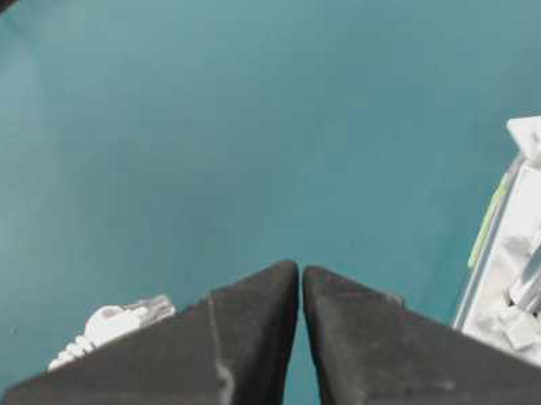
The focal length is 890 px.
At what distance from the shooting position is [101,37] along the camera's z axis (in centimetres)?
36.3

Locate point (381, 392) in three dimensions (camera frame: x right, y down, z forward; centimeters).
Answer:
(1.1, 1.8, 8.4)

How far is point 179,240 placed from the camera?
30.3 cm

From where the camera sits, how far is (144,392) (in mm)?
83

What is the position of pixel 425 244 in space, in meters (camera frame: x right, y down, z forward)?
(0.057, 0.015, 0.323)

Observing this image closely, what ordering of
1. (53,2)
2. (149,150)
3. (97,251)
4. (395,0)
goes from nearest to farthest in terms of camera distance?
(97,251)
(149,150)
(53,2)
(395,0)

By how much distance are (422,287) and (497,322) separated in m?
0.060

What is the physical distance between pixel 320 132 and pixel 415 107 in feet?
0.158

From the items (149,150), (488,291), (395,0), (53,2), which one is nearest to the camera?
(488,291)

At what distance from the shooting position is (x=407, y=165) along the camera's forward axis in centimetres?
35.0

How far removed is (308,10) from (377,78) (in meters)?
0.050

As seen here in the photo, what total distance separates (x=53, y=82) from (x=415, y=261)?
151mm

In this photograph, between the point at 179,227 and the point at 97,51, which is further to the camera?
the point at 97,51

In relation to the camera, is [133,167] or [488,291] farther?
[133,167]

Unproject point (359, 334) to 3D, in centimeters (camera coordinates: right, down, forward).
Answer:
(1.0, 1.6, 10.3)

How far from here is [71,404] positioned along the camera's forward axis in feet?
0.265

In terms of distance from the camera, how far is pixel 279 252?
12.13 inches

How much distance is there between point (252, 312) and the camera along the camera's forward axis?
112 mm

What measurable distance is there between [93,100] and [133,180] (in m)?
0.042

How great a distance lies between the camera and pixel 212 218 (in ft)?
1.027

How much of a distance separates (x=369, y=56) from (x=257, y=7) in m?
0.054

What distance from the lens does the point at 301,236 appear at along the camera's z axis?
1.034ft

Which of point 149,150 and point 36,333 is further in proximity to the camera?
point 149,150
